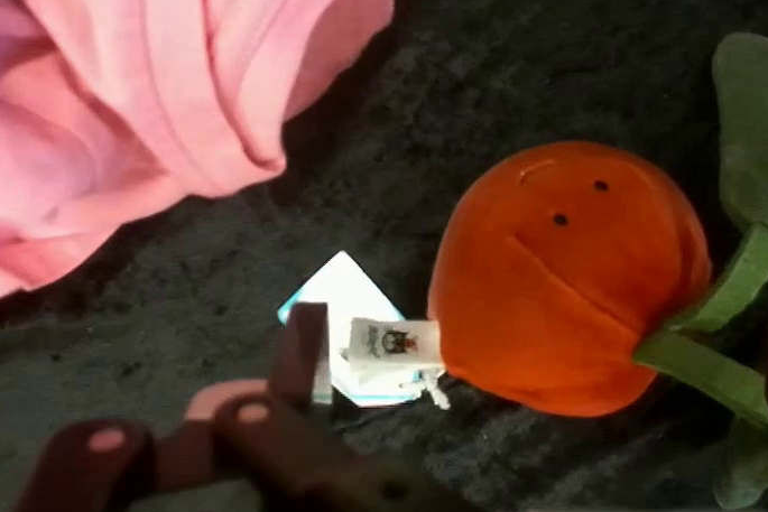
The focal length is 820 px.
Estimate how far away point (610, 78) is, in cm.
26.4
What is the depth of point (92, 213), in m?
0.231
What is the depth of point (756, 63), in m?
0.246
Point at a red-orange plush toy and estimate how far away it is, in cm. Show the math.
Pixel: (571, 264)
Opposite edges: (523, 403), (616, 151)
Apparent size = sqrt((616 - 523)**2 + (403 - 151)**2) = 269 px
True size ~ 7.2 cm
Distance = focal length * true size / apparent size = 820 * 7.2 / 269 = 21.9 cm
